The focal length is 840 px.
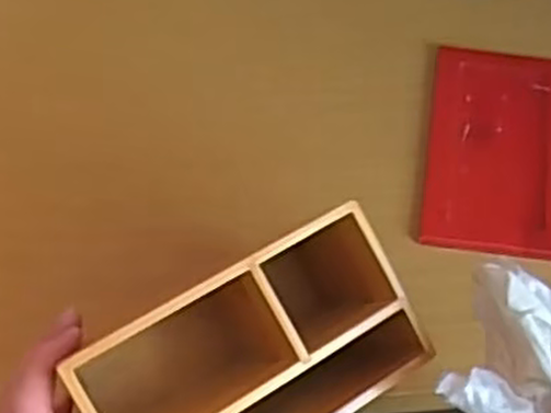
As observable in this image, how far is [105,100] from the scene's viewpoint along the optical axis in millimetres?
663

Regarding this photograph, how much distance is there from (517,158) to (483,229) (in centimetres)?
6.3

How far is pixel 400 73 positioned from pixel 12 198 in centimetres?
29.3

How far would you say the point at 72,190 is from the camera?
62.9cm

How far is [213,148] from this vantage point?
0.637m

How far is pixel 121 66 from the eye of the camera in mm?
681

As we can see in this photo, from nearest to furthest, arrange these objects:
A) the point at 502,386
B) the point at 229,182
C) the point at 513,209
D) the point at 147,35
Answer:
the point at 502,386
the point at 513,209
the point at 229,182
the point at 147,35

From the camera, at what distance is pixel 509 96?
0.595 m

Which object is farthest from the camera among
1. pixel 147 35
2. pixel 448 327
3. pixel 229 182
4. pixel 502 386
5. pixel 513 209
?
pixel 147 35

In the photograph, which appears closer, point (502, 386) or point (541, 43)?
point (502, 386)

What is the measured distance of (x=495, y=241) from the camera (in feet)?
1.784

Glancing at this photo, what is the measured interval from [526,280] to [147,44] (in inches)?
16.03

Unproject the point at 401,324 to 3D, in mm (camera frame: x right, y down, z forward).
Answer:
(63, 59, 416)

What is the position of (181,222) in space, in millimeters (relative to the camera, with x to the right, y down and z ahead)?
(-66, 12, 611)

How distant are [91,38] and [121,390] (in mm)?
320

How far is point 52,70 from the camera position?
67.6 cm

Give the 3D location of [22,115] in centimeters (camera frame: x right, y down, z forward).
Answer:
(-18.6, -6.6, 65.7)

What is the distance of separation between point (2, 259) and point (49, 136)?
0.101 metres

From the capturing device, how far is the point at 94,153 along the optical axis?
0.642 meters

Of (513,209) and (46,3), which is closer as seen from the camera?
(513,209)

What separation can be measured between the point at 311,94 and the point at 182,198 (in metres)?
0.124

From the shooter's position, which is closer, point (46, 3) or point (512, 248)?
point (512, 248)

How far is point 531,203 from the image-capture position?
553mm
